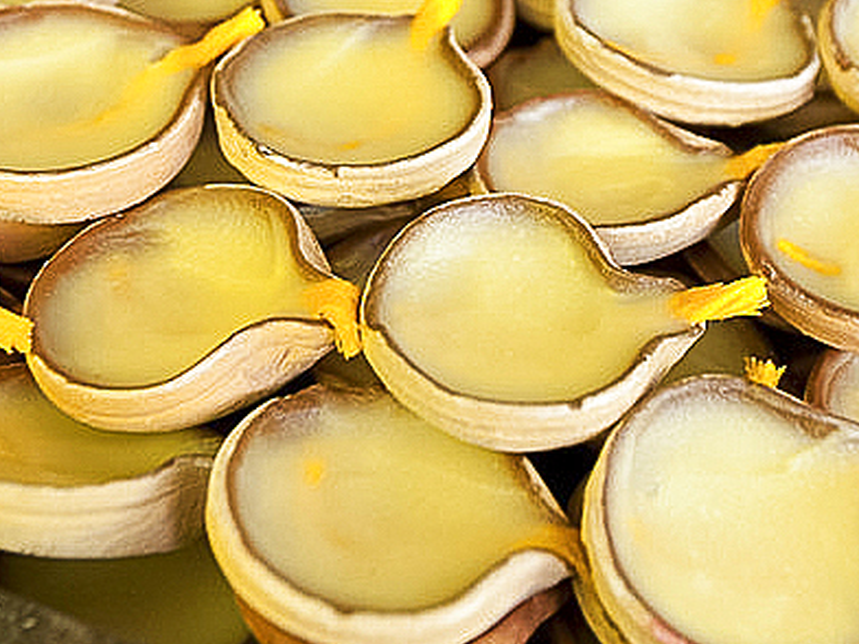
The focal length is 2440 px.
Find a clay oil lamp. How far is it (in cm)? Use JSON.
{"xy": [527, 323], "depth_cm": 43.4}
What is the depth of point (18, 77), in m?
0.478
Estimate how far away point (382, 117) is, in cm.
47.2
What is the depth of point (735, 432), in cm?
42.8
